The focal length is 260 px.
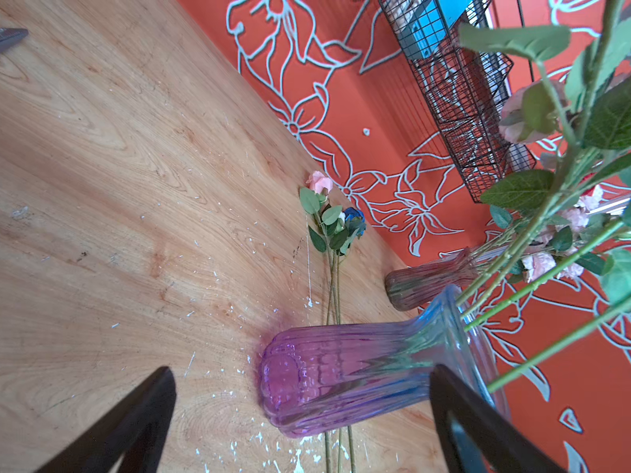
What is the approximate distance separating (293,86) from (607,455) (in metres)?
0.96

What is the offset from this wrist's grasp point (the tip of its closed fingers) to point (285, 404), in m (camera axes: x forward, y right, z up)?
(0.180, -0.025, -0.112)

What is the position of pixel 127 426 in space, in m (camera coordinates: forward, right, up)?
(0.071, -0.051, -0.048)

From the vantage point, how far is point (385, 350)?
246 mm

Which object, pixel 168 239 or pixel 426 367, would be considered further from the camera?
pixel 168 239

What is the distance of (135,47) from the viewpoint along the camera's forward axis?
1.070ft

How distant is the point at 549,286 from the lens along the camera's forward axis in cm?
78.3

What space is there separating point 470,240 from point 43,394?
1.02m

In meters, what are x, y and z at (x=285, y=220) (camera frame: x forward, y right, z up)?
(0.468, -0.053, 0.028)

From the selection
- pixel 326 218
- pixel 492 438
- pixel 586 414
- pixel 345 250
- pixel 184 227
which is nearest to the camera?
pixel 492 438

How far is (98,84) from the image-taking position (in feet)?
0.88

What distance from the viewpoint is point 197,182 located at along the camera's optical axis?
1.096 ft

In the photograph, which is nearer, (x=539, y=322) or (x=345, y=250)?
(x=345, y=250)

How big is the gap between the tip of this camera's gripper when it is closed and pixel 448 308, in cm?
15.9

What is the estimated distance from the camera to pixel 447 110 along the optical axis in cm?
59.7

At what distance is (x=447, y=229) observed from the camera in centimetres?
88.0

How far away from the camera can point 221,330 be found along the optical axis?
290 millimetres

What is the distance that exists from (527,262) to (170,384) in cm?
72.7

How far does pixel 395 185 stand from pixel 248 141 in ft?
1.48

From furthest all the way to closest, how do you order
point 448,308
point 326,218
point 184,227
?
1. point 326,218
2. point 184,227
3. point 448,308

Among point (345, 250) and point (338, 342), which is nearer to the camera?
point (338, 342)

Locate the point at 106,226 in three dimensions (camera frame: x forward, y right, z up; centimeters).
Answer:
(23.0, -19.0, 0.8)

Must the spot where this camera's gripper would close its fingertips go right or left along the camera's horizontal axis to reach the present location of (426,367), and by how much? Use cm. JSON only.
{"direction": "right", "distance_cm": 9.1}

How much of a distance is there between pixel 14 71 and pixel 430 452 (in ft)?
2.77

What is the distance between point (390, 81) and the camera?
561 mm

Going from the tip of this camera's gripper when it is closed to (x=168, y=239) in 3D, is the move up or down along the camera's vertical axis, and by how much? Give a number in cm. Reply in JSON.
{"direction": "up", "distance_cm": 4.5}

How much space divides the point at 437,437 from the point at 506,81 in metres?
0.65
